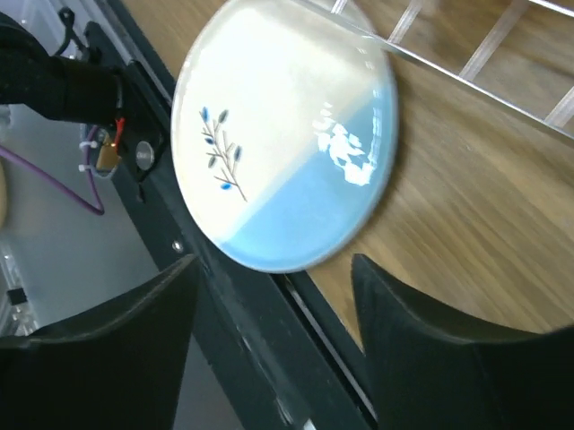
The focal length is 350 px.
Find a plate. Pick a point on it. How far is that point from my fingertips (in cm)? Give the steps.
Where the fingertips would meet: pixel (275, 263), depth ≈ 14.9 cm
Plate: pixel (283, 114), depth ≈ 26.2 cm
Forward = object depth - fingertip depth = 26.2 - 14.9 = 11.3 cm
Right of the fingertips ≈ 0.2 cm
Down from the fingertips ≈ -9.6 cm
Total distance = √(forward² + right² + down²) = √(11.3² + 0.2² + (-9.6)²) = 14.8 cm
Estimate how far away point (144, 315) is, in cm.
8.6
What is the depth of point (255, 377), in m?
0.308
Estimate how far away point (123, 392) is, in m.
0.074
